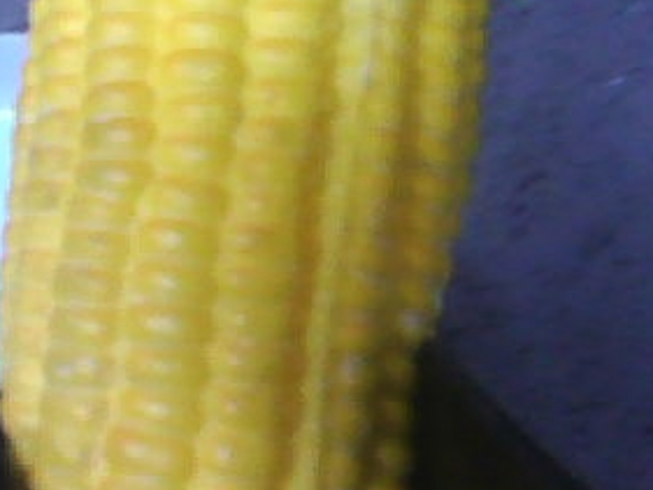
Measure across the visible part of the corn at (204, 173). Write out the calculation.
Actual span ≈ 4.0 cm
Edges: (15, 154), (466, 201)
Span in pixels = √((466 − 15)² + (201 − 154)²) = 453 px
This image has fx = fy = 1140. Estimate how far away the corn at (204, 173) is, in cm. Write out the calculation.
Depth = focal length × actual span ÷ span in pixels = 1140 × 4.0 ÷ 453 = 10.1 cm
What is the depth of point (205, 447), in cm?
9.0
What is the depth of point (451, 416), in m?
0.097
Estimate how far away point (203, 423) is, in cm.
9.0
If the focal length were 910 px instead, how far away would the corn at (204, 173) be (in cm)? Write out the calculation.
Depth = focal length × actual span ÷ span in pixels = 910 × 4.0 ÷ 453 = 8.0 cm
